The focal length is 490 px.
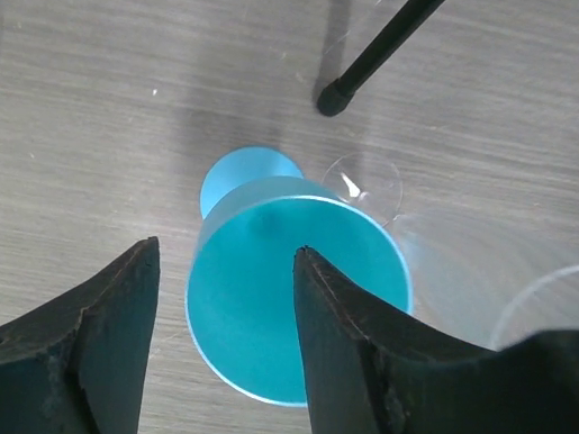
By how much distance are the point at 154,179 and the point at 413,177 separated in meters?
0.181

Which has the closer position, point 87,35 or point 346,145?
point 87,35

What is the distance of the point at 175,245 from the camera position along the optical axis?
0.337 metres

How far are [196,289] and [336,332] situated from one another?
0.351 ft

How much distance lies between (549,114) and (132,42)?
0.292 meters

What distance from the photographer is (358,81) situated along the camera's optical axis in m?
0.291

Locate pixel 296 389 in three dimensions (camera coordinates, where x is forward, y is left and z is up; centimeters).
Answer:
(19.0, -0.2, -6.6)

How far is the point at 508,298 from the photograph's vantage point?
1.296 feet

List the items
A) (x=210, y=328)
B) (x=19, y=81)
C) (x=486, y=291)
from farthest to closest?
(x=486, y=291) → (x=19, y=81) → (x=210, y=328)

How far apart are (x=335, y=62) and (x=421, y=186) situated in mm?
107

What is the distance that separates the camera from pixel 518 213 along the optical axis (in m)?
0.377

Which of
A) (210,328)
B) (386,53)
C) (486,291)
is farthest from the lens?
(486,291)

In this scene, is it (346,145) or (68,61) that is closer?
(68,61)

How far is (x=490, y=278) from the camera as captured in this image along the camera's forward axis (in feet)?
1.270

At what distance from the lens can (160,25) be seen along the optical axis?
0.298 m

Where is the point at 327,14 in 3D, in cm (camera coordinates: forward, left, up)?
(31.5, -2.4, 13.2)

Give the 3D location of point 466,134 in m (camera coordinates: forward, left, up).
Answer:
(0.354, -0.122, 0.058)

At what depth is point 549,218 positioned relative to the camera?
1.255ft

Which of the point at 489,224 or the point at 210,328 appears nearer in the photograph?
the point at 210,328

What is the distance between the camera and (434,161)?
355mm

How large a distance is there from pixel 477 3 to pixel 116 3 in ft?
0.774

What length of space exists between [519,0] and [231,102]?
0.670 ft

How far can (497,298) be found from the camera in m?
0.393
